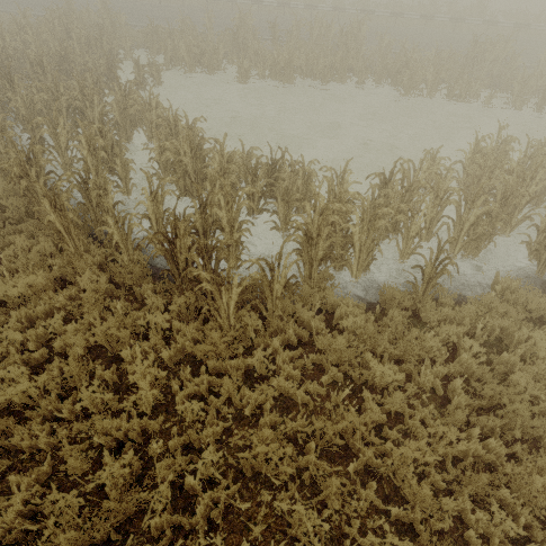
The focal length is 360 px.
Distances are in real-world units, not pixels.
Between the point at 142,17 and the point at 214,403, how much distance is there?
2779cm

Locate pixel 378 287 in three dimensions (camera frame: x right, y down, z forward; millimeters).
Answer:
(2156, 308, 7230)

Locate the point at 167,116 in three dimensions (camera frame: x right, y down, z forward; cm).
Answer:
(-308, -457, 1092)

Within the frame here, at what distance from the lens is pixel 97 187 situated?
7536 mm

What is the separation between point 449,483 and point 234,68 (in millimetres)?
20618

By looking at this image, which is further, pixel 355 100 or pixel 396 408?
pixel 355 100

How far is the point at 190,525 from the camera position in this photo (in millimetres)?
4035

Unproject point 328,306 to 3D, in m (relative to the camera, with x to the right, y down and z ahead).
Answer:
(1.02, 0.63, 6.51)

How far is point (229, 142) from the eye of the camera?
43.8 feet

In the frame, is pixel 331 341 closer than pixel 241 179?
Yes

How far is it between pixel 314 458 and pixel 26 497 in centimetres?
339

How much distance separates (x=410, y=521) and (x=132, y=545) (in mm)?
3233

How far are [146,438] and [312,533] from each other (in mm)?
2463

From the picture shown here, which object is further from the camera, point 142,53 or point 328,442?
point 142,53

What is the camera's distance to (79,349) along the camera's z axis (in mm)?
5661

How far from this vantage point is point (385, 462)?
176 inches

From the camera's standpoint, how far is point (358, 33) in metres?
17.7

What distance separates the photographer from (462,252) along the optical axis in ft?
27.3

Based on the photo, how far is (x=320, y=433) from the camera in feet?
16.2

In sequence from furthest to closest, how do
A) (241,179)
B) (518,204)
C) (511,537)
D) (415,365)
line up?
(241,179)
(518,204)
(415,365)
(511,537)

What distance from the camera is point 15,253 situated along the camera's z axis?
24.2 feet

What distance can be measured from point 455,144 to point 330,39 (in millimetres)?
9450

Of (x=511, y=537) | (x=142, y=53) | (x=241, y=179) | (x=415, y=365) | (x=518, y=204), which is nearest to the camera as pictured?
(x=511, y=537)
